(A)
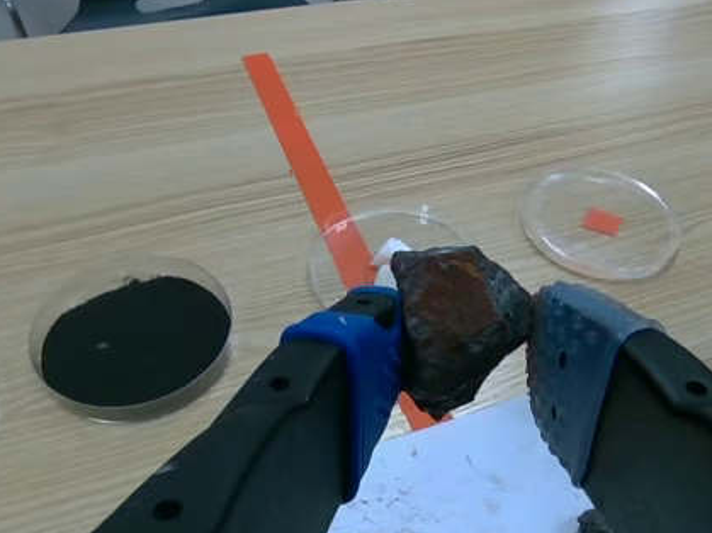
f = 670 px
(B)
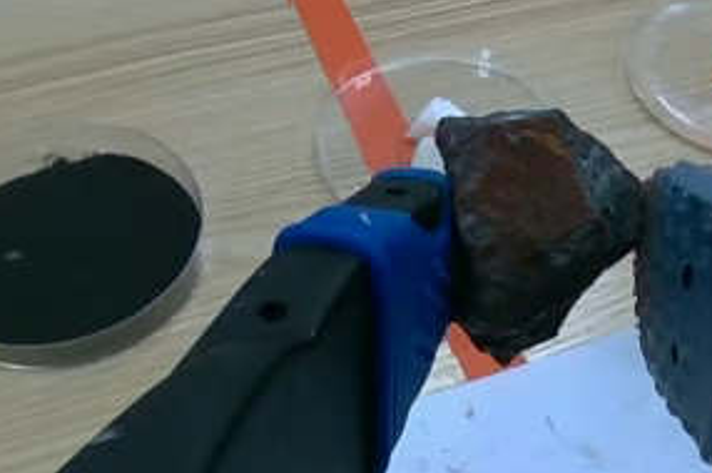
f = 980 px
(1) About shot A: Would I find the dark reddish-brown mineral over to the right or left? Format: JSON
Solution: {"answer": "right"}
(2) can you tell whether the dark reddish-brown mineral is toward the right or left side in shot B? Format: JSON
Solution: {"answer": "right"}
